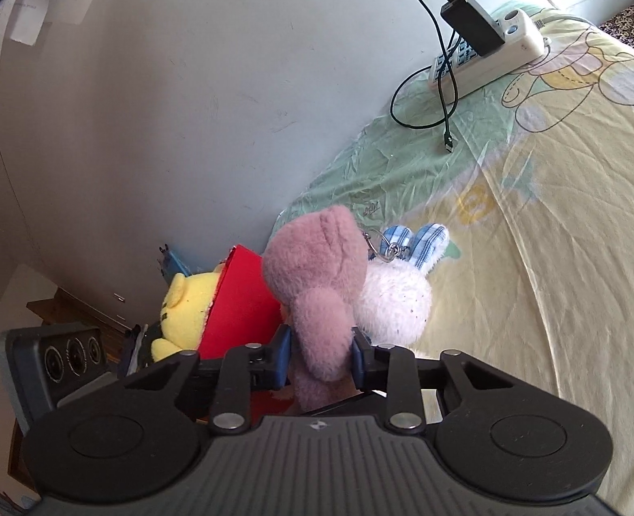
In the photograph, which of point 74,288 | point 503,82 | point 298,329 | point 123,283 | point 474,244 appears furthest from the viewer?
point 74,288

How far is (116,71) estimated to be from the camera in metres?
0.486

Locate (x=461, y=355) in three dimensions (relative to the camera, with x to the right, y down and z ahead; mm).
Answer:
(46, 31, 84)

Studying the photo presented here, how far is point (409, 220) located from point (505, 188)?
11.1cm

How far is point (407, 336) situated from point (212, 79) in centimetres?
59.3

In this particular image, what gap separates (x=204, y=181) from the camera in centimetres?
74.6

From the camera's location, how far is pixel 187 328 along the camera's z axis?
0.829ft

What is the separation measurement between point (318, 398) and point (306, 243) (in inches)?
2.81

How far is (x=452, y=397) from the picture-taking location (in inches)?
2.68

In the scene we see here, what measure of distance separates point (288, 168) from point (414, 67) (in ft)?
1.176

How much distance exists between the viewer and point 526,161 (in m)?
0.183

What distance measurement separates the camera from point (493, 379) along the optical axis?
70mm

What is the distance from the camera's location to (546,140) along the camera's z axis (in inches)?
6.65

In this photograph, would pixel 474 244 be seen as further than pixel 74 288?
No

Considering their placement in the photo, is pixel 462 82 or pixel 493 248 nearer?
pixel 493 248

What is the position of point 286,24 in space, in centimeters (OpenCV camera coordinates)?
(-5.5, -40.4, 40.2)

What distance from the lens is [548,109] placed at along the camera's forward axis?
0.173 meters

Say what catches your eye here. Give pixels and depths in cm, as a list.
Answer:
- yellow plush bear (185,308): 26.2 cm
- bed sheet (522,239): 16.5 cm
- white plush rabbit (395,300): 17.9 cm
